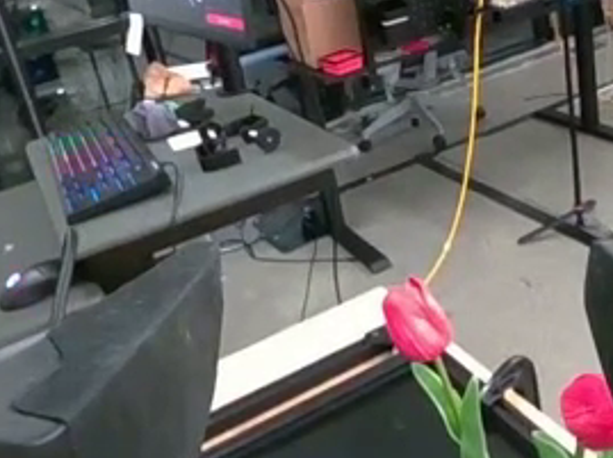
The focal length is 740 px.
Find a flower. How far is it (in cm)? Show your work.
Position in the image: (420, 329)
Endpoints: (391, 287), (438, 357)
Span in pixels = sqrt((438 - 391)^2 + (357 - 287)^2) = 84 px
Physical span: about 5.0 cm
Depth = focal length * physical span / span in pixels = 740 * 5.0 / 84 = 44.0 cm
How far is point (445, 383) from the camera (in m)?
0.436
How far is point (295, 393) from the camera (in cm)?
85.3
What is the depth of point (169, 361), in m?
0.078
